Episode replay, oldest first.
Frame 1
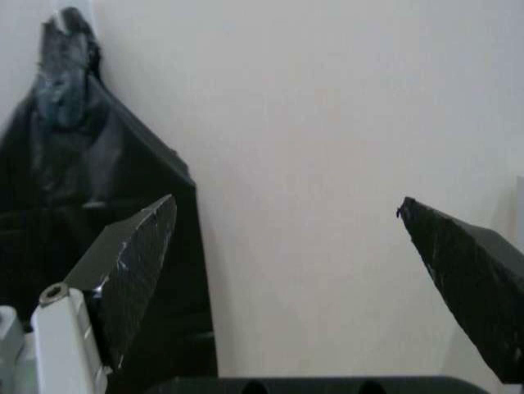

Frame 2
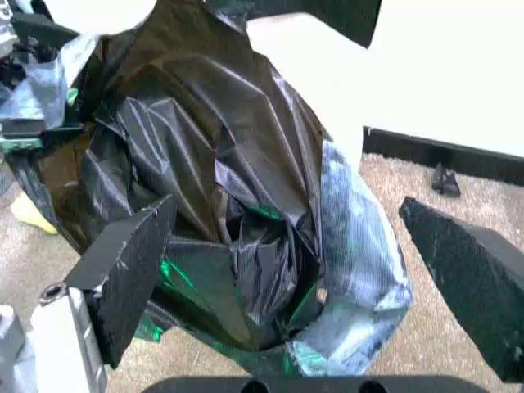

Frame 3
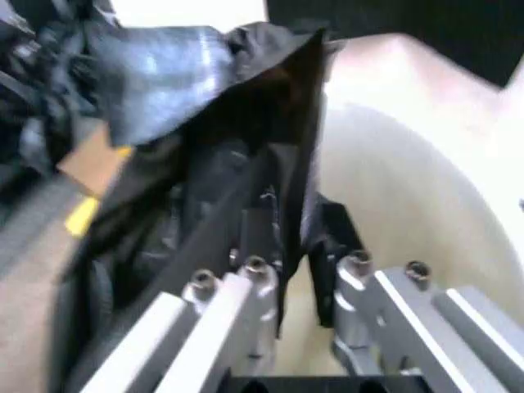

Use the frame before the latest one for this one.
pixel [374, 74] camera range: 48.4 cm
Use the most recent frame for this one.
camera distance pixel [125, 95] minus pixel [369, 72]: -21.5 cm
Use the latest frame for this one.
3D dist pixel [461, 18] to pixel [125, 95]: 32.1 cm
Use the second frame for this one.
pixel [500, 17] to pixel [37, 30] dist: 59.8 cm
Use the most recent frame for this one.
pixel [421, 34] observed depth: 31.2 cm
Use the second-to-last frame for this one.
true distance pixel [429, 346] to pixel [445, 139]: 29.8 cm
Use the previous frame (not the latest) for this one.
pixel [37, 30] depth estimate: 28.0 cm
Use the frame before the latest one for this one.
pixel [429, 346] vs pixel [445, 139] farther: Pixel [445, 139]
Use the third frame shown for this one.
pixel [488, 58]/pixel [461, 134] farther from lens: Pixel [461, 134]
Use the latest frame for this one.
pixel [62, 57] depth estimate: 81.5 cm
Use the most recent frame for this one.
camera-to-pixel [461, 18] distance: 26.9 cm
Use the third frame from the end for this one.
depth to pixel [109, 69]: 36.1 cm
